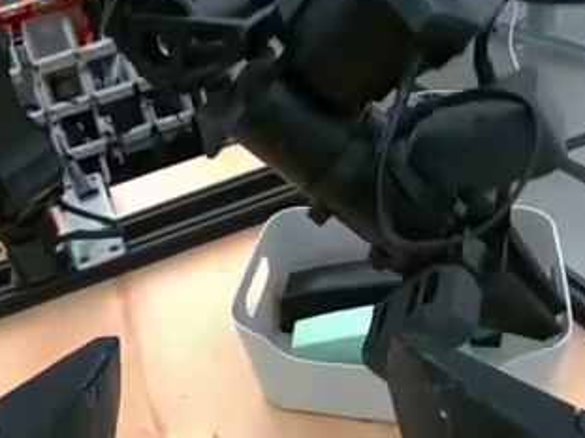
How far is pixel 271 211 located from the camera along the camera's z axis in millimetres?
621

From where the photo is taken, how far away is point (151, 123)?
2187 mm

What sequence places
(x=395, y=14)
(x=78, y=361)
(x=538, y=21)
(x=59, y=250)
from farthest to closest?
(x=538, y=21) > (x=59, y=250) > (x=395, y=14) > (x=78, y=361)

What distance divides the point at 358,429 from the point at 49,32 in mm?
1979

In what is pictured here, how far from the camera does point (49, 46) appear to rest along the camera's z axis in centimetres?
201.7

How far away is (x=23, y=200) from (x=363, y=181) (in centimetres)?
32.5

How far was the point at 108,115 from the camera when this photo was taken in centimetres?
215.1

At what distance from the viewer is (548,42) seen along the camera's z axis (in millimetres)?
3018

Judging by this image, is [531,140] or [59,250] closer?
[531,140]

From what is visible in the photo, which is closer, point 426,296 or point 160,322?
point 426,296

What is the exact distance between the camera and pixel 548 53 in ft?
9.87

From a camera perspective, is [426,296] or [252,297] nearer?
[426,296]

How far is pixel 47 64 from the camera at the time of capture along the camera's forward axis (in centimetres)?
200.6

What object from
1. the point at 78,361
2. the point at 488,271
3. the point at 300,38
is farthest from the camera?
the point at 488,271

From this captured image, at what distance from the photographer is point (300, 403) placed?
1.341ft

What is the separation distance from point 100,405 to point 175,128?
7.310ft

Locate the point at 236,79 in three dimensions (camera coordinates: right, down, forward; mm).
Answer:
(-28, -66, 295)

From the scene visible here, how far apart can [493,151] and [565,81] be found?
270.4 cm

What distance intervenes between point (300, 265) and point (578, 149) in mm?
2057

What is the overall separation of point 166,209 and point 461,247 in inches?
15.49

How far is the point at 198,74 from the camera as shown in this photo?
11.25 inches

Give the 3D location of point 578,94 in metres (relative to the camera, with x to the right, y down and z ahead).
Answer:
(1.105, -0.483, 2.624)

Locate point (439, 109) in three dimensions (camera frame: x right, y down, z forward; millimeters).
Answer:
(67, -51, 302)
